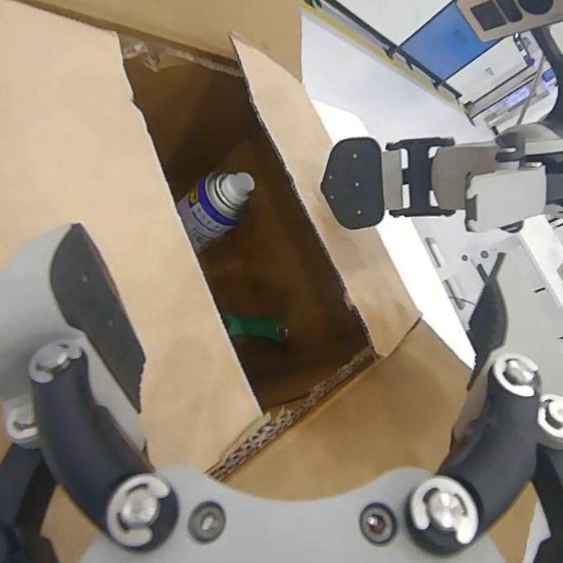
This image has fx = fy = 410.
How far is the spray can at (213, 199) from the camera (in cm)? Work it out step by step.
Real span ≈ 4.4 cm
Opposite edges: (199, 181), (233, 226)
Span in pixels = sqrt((233 - 199)^2 + (226 - 181)^2) = 56 px
Distance = focal length * real span / span in pixels = 410 * 4.4 / 56 = 32.2 cm
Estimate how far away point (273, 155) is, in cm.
38.6
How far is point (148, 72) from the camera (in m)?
0.259
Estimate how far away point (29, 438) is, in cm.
7.6
